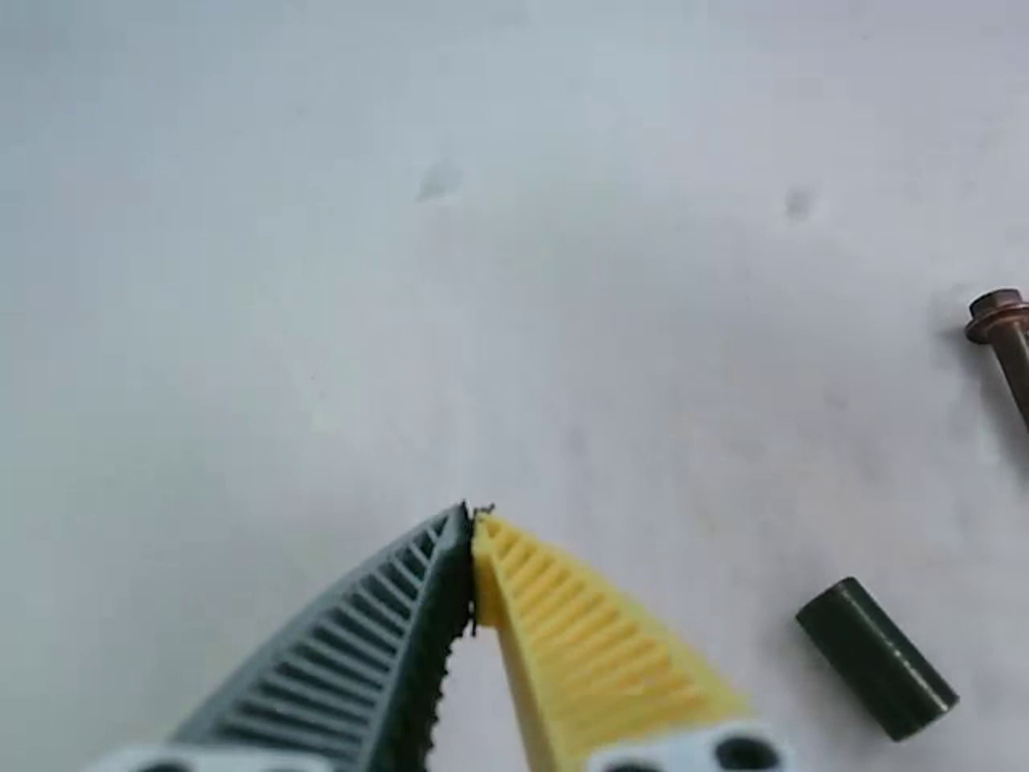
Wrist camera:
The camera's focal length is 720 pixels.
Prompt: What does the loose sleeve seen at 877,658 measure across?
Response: 1.7 cm

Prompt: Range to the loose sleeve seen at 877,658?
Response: 16.6 cm

